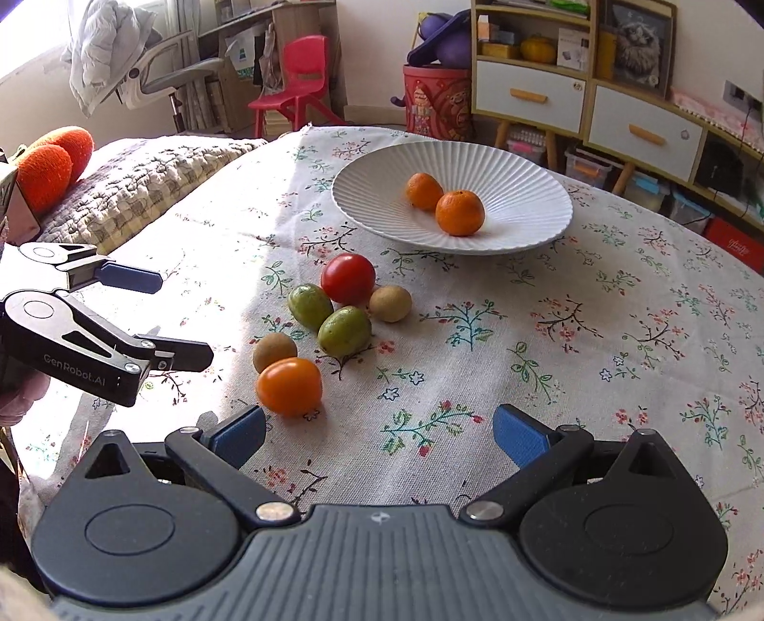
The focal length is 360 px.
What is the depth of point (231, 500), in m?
0.057
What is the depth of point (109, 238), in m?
0.345
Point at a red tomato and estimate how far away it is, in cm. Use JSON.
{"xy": [348, 277], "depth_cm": 23.8}
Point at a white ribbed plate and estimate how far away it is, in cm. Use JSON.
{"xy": [529, 208], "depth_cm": 28.8}
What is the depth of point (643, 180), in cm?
85.2
